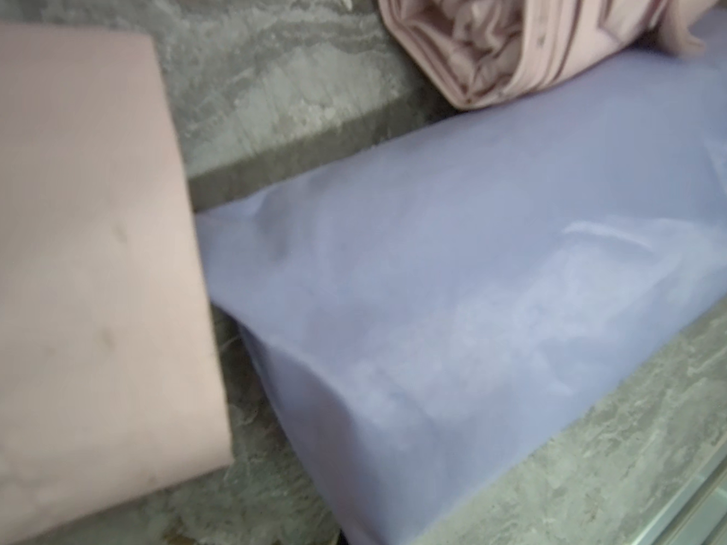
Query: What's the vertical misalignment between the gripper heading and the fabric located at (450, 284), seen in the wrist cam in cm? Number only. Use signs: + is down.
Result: -6.2
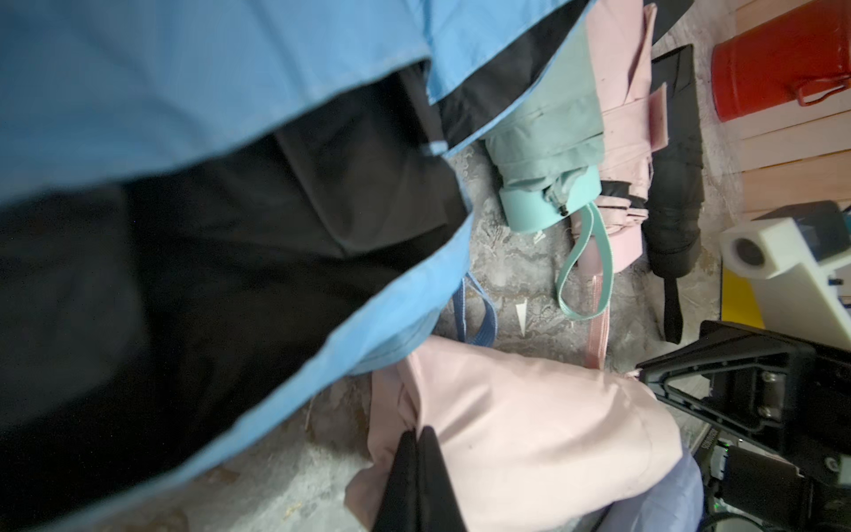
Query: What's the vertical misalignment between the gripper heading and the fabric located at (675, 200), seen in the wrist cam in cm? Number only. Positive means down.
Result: -3.2
